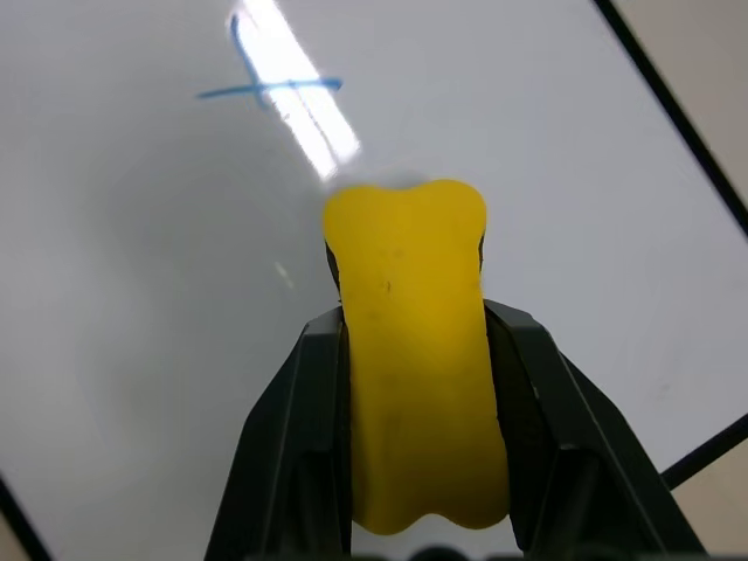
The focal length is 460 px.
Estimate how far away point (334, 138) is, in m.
0.124
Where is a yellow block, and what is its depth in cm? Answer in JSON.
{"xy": [427, 443], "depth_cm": 7.6}
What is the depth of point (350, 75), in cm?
12.5
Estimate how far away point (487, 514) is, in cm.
7.3
